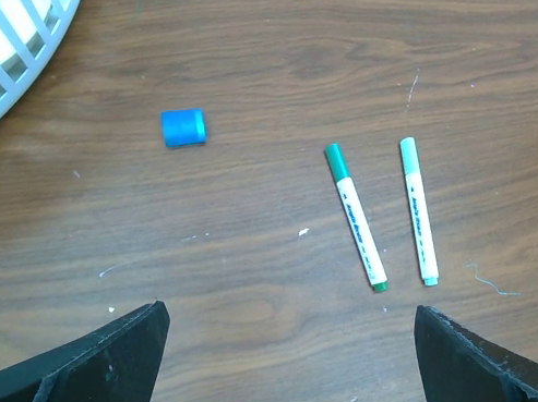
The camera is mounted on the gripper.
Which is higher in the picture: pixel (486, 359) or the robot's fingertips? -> The robot's fingertips are higher in the picture.
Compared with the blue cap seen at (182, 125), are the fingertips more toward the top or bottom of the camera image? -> The fingertips are closer to the bottom edge than the blue cap seen at (182, 125).
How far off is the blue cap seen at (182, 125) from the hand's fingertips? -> I'd put it at 21.9 centimeters.
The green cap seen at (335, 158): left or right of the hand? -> For the green cap seen at (335, 158), it's right.
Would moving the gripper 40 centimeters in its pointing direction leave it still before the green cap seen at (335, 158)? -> No.
